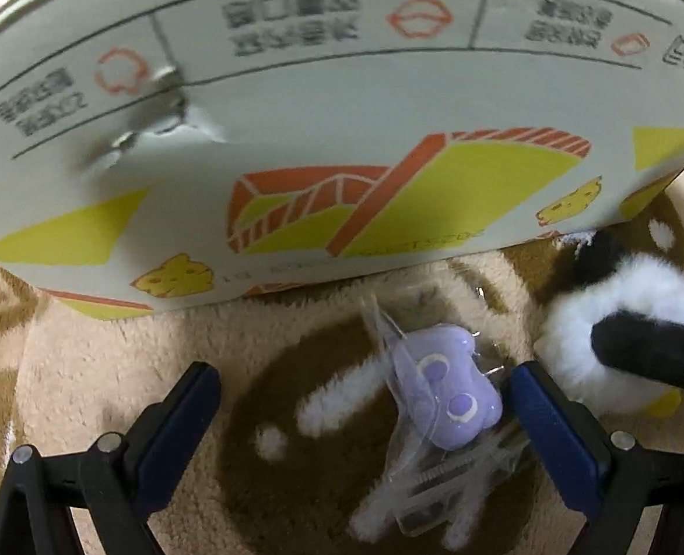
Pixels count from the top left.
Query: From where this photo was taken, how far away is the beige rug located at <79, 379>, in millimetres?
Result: 107 mm.
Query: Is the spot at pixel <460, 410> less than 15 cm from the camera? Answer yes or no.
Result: Yes.
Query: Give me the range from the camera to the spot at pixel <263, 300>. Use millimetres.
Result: 117 mm.
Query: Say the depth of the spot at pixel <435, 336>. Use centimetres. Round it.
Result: 10 cm.
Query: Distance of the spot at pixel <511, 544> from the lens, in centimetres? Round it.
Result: 8 cm.
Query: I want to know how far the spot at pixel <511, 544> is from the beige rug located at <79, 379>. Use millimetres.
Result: 162 mm.
